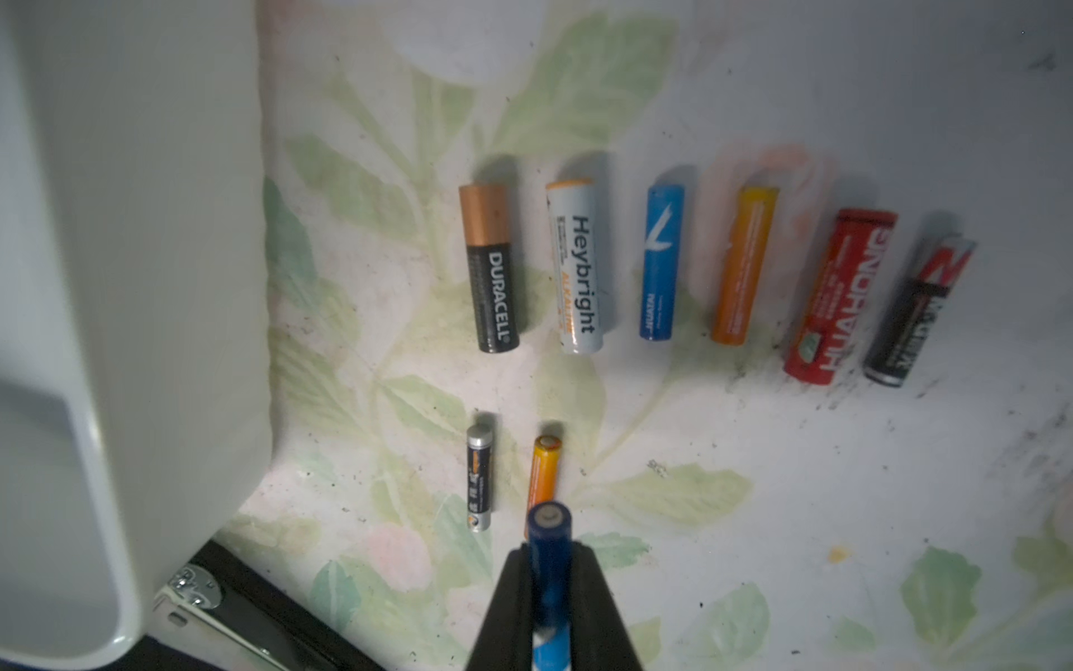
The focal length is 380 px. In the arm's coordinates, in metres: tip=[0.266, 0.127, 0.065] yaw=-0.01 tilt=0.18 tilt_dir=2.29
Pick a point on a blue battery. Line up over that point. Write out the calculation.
Blue battery: at (547, 581)
Where the gripper would land: (555, 452)
Offset right in the image ≈ 0.003 m
Offset up in the image ≈ 0.005 m, after correcting for the viewing angle (in raw pixels, the point is below the landing spot)
Image right, in the arm's axes = (cos(yaw), sin(yaw)) = (cos(-0.01), sin(-0.01)) = (1.000, -0.010)
Image up, in the arm's axes = (-sin(yaw), cos(yaw)) = (0.010, 1.000)
Move = offset right × image right + offset up × image up = 0.003 × (1.000, -0.010) + 0.005 × (0.010, 1.000) = (0.003, 0.005) m
Target = tip + move = (0.266, 0.127) + (0.003, 0.005) = (0.269, 0.132) m
Distance to move = √(0.003² + 0.005²) = 0.006 m
Lined up to begin with (within 0.02 m)? 0.006 < 0.02, so yes
